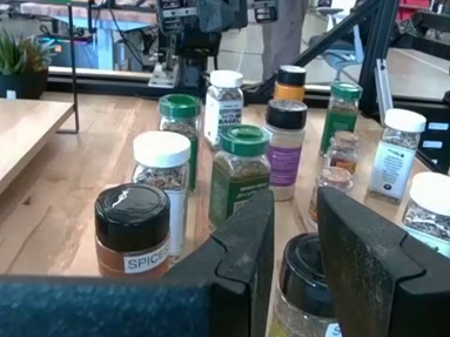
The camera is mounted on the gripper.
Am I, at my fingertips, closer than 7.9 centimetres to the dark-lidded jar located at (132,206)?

no

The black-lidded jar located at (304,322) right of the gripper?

yes

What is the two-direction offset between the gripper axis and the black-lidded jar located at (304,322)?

right: 1.5 centimetres / down: 10.0 centimetres

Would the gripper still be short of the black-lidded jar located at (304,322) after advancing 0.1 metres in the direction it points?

no

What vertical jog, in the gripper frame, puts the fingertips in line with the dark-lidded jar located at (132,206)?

down: 6.2 centimetres

